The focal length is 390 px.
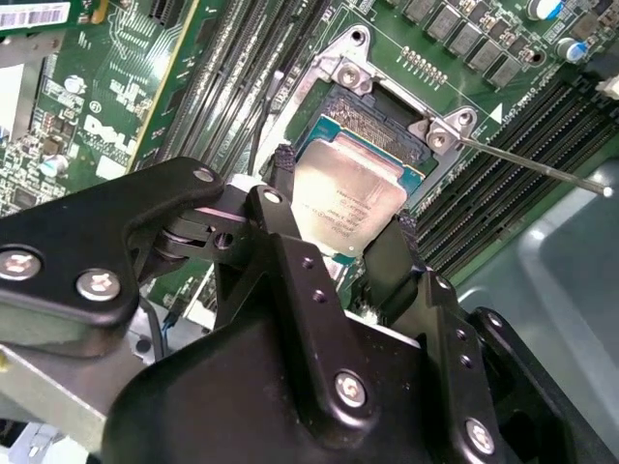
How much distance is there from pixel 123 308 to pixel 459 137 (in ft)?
0.474

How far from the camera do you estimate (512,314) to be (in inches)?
6.74

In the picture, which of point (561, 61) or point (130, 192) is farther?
point (561, 61)

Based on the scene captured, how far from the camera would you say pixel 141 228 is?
8.0 cm

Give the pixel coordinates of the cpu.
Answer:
[351, 197]

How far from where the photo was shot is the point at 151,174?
93 mm

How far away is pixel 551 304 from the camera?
15.7cm

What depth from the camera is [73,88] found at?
0.548 feet

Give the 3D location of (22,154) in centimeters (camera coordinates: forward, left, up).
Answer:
(19.0, 14.3, 3.8)

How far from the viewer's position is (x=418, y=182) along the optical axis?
0.149 meters

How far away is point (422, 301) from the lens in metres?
0.112

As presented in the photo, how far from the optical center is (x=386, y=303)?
133mm

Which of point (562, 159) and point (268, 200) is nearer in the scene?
point (268, 200)

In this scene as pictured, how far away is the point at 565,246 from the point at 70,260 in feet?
0.606

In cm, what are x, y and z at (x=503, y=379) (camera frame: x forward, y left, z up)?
(9.8, -5.1, -3.9)

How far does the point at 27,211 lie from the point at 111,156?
0.435ft

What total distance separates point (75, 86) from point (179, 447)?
0.171 m

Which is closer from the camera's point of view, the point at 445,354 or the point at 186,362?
the point at 186,362
